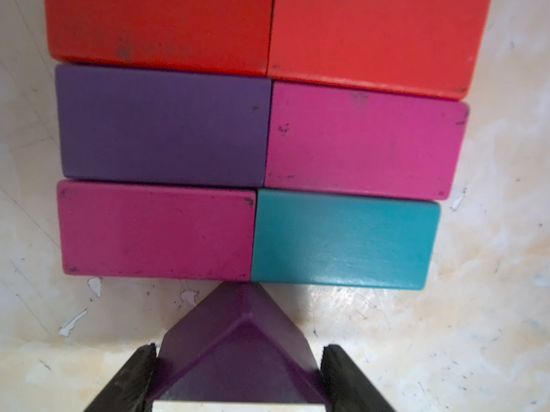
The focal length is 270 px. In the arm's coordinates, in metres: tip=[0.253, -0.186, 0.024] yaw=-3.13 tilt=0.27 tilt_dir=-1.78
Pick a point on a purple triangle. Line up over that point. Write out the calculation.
Purple triangle: pixel (234, 333)
Going straight down, the gripper lands at: (235, 362)
Gap right in the image ≈ -0.002 m
Gap up in the image ≈ 0.022 m
Image right, in the arm's axes = (cos(yaw), sin(yaw)) = (cos(-3.13), sin(-3.13)) = (-1.000, -0.012)
Image up, in the arm's axes = (-sin(yaw), cos(yaw)) = (0.012, -1.000)
Move = gap right × image right + gap up × image up = -0.002 × (-1.000, -0.012) + 0.022 × (0.012, -1.000) = (0.002, -0.022) m
Target = tip + move = (0.253, -0.186) + (0.002, -0.022) = (0.255, -0.208) m
Length of the move = √(0.002² + (-0.022)²) = 0.022 m
Lined up already (within 0.02 m)? 0.022 ≥ 0.02, so no
